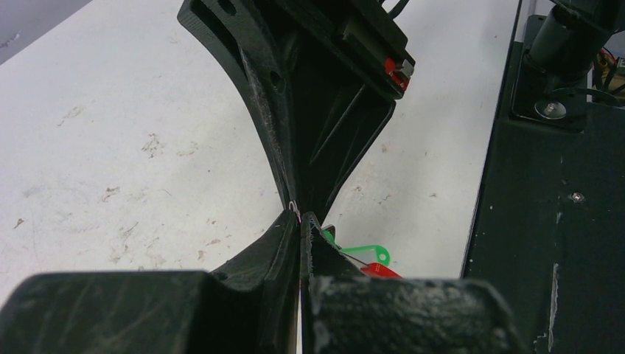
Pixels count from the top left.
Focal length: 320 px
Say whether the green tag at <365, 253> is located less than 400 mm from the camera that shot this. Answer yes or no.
yes
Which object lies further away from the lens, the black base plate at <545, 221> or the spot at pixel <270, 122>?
black base plate at <545, 221>
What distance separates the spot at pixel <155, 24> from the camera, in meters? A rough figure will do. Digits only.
0.52
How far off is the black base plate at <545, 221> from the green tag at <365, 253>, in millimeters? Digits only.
163
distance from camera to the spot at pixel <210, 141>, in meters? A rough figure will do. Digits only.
0.37
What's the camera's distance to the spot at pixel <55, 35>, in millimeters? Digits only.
526
